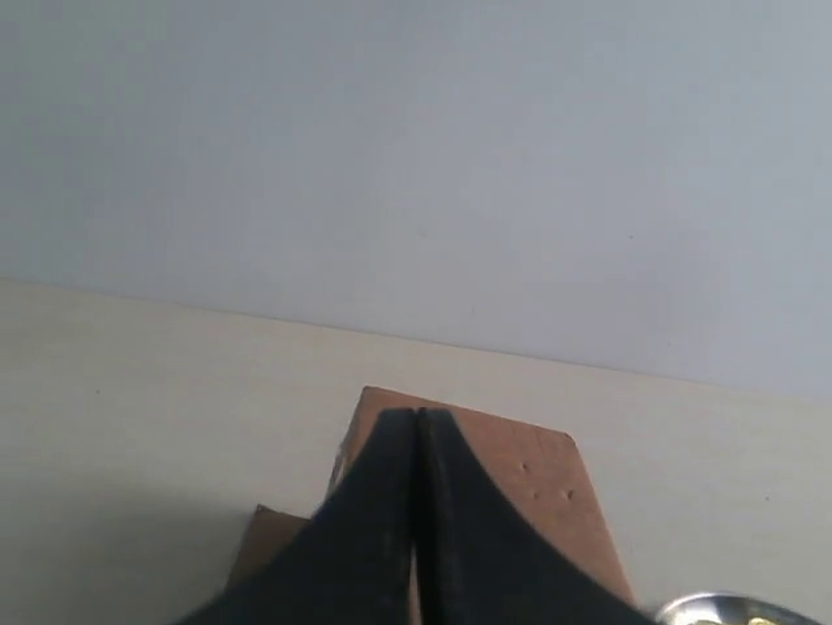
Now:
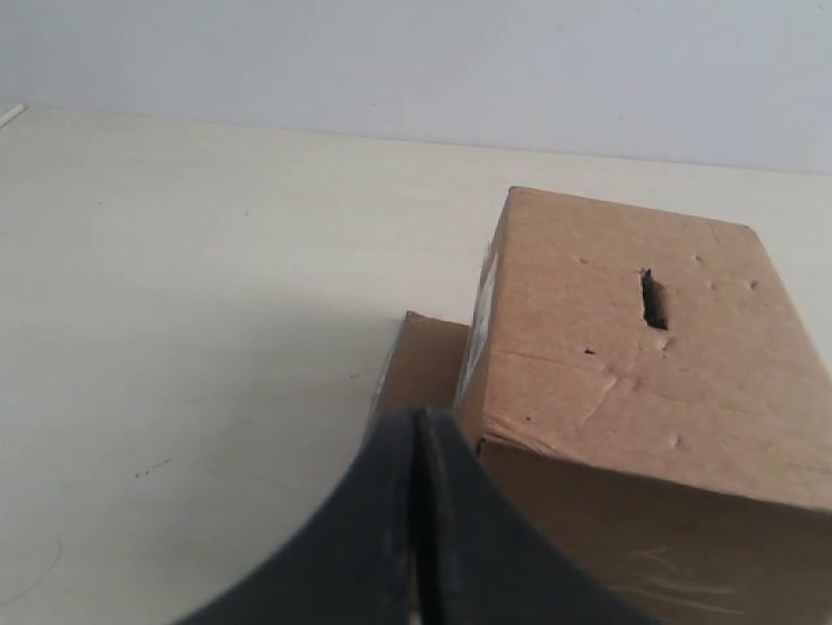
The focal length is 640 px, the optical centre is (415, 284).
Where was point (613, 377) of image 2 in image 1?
hidden
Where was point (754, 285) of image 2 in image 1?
[570, 495]
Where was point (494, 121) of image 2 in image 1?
[363, 309]
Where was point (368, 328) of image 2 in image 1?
[213, 523]
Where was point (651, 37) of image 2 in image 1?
[499, 250]
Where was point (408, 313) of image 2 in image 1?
[258, 507]
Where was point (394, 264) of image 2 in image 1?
[250, 450]
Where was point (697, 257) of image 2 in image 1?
[523, 465]
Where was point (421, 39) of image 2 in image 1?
[299, 233]
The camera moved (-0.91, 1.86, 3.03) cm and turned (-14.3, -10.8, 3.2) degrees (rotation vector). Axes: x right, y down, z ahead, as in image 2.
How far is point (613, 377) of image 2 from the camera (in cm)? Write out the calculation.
In image 1: hidden, so can't triangulate
Depth ≈ 23.9 cm
